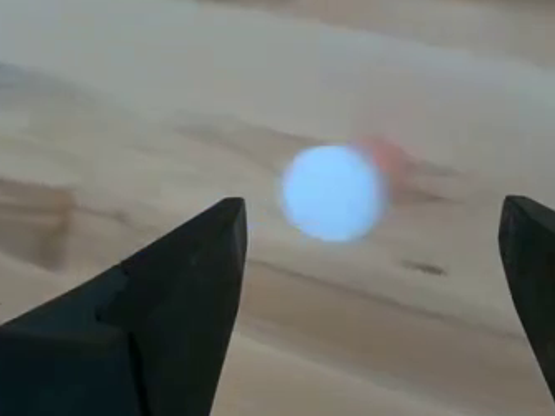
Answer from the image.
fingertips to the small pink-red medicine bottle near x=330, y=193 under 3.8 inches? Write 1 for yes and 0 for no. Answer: 1
